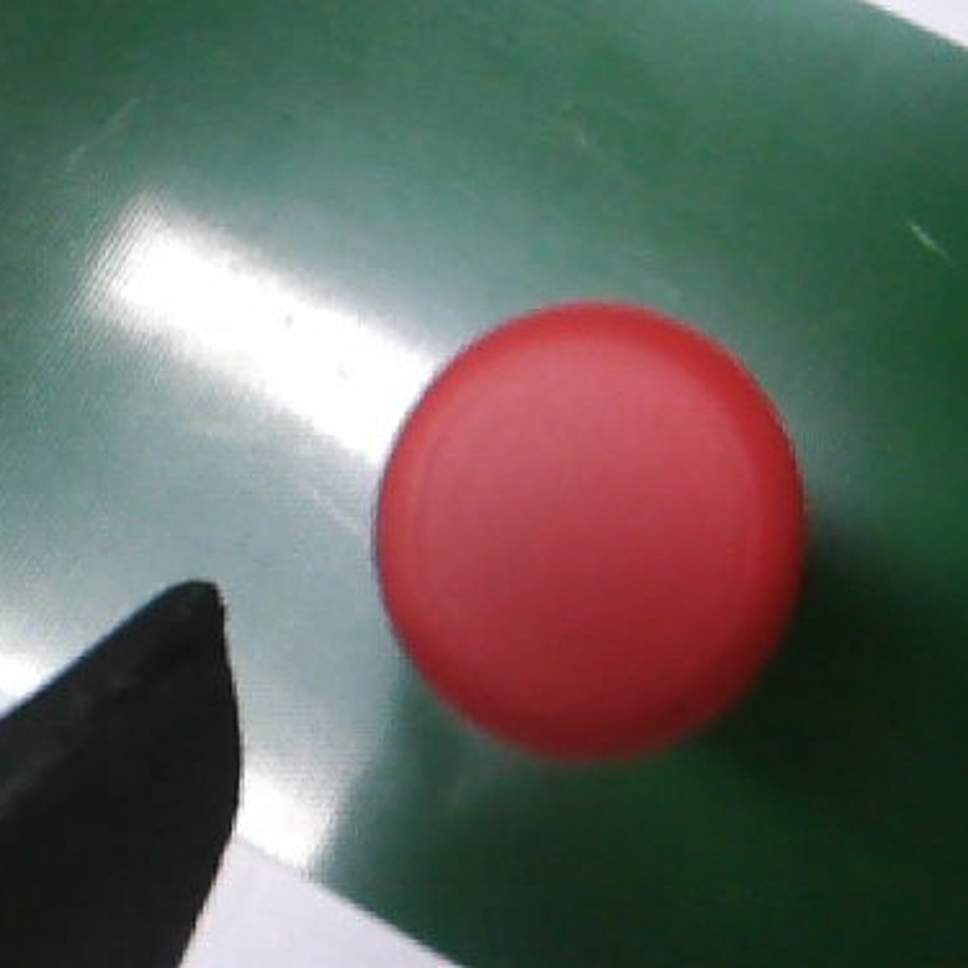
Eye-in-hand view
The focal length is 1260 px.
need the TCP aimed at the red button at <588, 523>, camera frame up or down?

up

